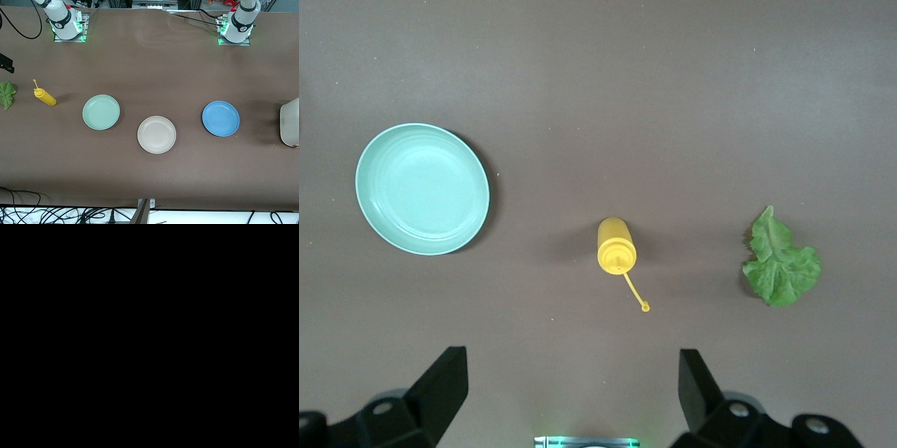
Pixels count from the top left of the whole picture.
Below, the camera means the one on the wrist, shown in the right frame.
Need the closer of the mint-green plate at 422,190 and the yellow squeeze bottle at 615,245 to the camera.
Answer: The yellow squeeze bottle is closer to the camera.
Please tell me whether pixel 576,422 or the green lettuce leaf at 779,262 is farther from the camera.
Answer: The more distant is pixel 576,422.
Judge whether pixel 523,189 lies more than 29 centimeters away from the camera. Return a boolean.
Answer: True
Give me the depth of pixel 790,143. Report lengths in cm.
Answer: About 54.7 centimeters.
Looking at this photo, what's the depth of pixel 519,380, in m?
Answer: 0.640 meters from the camera.
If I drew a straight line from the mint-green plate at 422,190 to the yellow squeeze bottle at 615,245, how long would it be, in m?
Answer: roughly 0.327 meters
